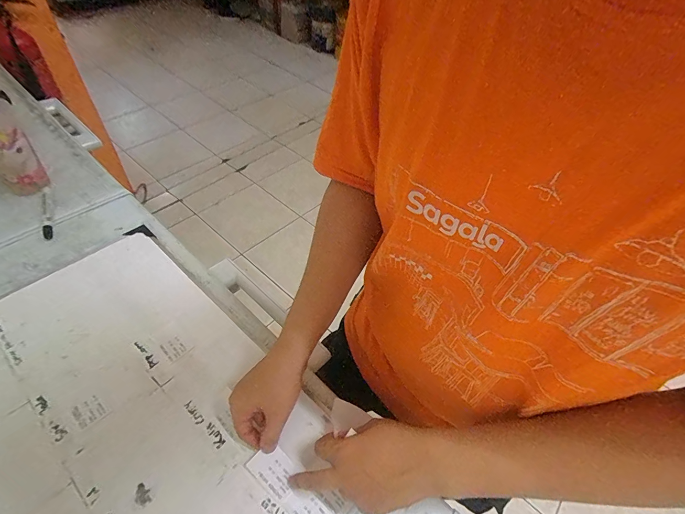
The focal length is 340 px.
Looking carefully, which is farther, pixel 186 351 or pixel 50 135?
pixel 50 135

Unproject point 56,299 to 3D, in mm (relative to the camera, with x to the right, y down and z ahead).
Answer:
(-449, 67, 545)

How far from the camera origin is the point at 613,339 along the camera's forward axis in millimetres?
199

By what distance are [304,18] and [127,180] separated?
1510mm

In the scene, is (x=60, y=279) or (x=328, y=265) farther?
(x=60, y=279)

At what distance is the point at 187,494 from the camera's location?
0.394 meters

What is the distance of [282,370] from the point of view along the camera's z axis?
0.408m

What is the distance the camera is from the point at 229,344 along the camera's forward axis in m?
0.520

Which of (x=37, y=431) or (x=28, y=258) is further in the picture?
(x=28, y=258)

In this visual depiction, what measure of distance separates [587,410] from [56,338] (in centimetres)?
66.1

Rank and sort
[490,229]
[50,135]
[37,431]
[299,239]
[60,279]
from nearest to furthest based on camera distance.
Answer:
[490,229]
[37,431]
[60,279]
[50,135]
[299,239]

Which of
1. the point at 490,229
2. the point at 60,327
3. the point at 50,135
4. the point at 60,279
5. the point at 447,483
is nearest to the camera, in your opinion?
the point at 490,229

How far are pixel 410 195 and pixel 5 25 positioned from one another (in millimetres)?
1538

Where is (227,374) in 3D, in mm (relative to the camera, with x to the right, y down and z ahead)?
(-163, 167, 485)

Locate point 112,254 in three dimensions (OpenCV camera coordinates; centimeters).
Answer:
(-40.7, -0.4, 61.3)

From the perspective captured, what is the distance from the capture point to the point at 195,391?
1.537 feet

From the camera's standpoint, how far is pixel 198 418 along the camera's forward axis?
0.447m

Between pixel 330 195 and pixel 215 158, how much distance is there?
2.132 metres

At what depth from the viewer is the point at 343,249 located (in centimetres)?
44.0

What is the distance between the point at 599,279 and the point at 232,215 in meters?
1.893

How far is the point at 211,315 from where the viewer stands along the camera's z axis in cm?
55.3

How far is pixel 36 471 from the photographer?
15.63 inches

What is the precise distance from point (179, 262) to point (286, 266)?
4.020ft
